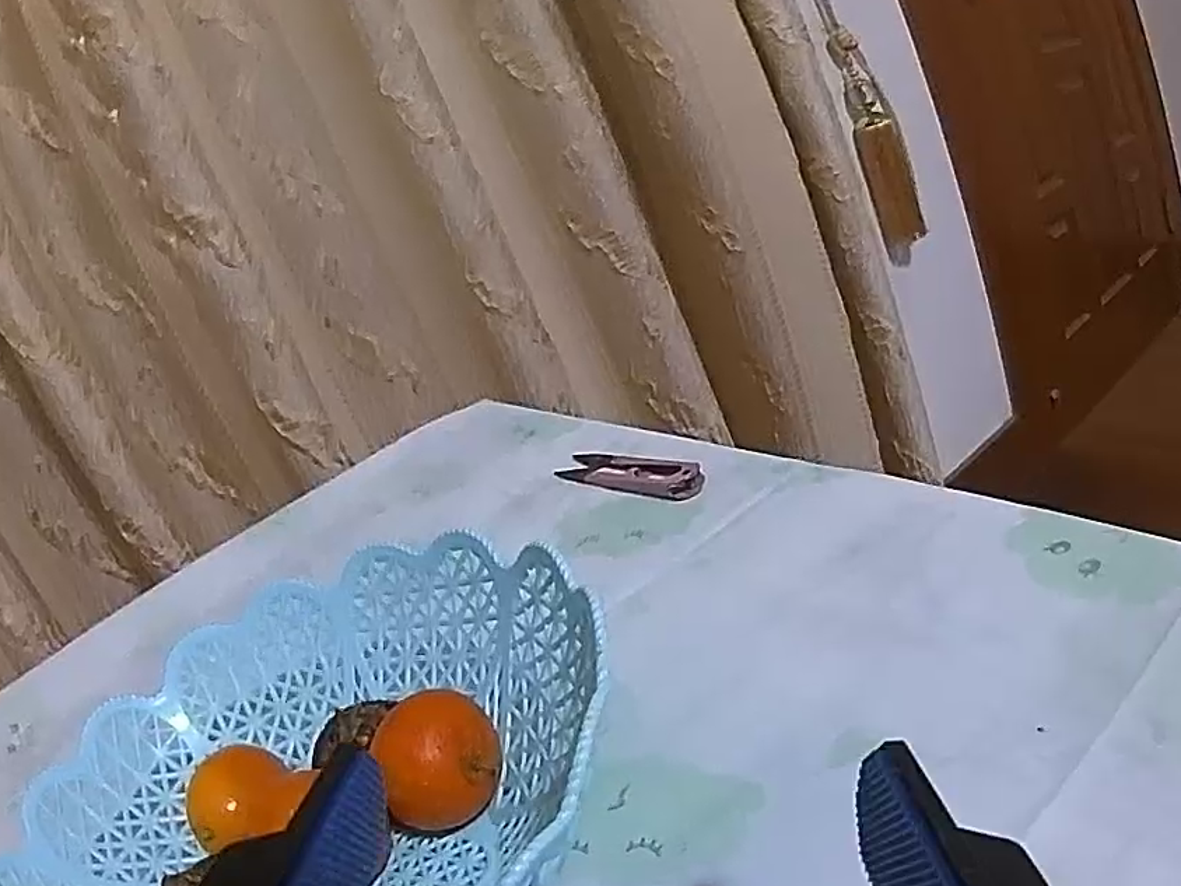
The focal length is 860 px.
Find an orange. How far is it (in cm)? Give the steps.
Position in the image: (431, 749)
Endpoints: (416, 693), (461, 826)
Span in the image = √((461 − 416)² + (826 − 693)²) = 140 px
True span ≈ 3.8 cm
Distance from the camera = focal length × true span ÷ span in the image = 860 × 3.8 ÷ 140 = 23.3 cm
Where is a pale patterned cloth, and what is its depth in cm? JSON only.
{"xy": [136, 67], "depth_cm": 52.3}
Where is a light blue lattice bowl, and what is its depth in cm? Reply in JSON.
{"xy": [510, 636], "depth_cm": 25.7}
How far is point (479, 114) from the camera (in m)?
0.744
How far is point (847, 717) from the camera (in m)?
0.218
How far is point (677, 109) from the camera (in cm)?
80.1
